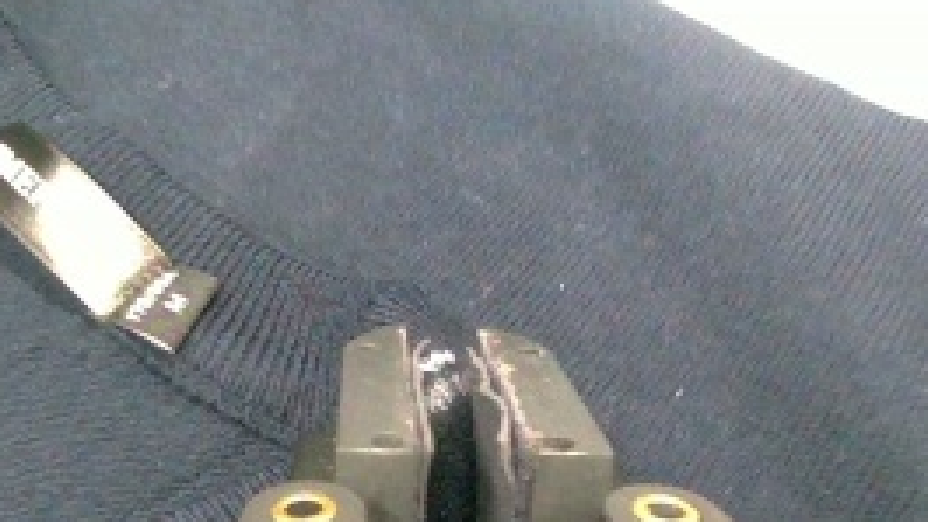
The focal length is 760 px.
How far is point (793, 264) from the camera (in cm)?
12.9
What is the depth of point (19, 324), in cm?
13.2
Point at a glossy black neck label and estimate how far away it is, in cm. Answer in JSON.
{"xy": [148, 296], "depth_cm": 13.0}
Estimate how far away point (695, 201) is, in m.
0.136
